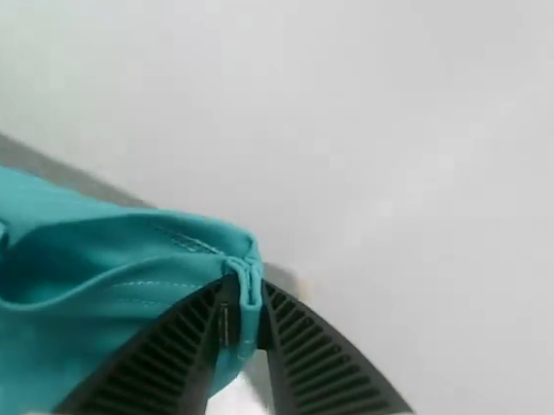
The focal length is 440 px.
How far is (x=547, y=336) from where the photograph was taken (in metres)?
0.456

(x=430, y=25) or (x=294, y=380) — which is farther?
(x=430, y=25)

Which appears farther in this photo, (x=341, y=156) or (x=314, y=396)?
(x=341, y=156)

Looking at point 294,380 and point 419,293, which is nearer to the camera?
point 294,380

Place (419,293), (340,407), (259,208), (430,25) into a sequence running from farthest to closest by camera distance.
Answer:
(259,208), (419,293), (430,25), (340,407)

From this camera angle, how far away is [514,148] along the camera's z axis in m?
0.549

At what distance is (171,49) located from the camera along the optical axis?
52.3 centimetres

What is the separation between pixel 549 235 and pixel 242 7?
426 millimetres

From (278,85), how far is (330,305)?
363 millimetres

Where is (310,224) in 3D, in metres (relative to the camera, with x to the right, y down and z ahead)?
(0.053, 0.028, 0.692)

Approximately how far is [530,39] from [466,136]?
13.4 cm

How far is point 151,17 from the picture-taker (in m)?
0.500

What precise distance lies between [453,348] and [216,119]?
0.416 m

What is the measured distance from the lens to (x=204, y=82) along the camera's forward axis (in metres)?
0.547

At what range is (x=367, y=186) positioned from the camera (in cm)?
65.2

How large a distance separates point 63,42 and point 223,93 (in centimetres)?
18.9

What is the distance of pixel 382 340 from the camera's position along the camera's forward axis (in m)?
0.620

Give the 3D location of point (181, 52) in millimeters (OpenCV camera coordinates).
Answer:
(-114, -183, 525)

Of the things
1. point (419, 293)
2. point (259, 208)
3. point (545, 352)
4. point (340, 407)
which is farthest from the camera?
point (259, 208)

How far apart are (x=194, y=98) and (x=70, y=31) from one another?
6.08 inches

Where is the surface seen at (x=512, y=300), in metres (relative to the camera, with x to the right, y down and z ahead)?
(0.267, 0.106, 0.496)

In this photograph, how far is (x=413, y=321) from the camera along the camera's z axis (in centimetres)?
59.1

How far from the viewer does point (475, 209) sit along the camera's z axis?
0.566 metres
